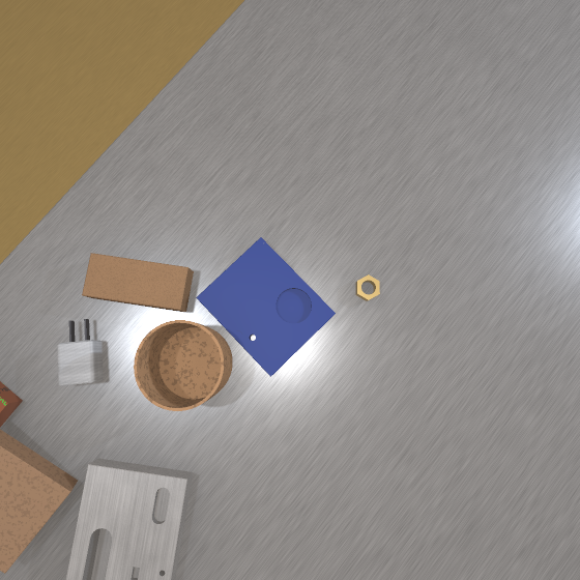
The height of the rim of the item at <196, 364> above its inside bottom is 2.1 in.
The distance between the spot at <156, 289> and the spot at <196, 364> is 2.8 in.
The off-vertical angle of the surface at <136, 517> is 90 deg.
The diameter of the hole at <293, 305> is 1.2 in.
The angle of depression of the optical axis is 82 deg.
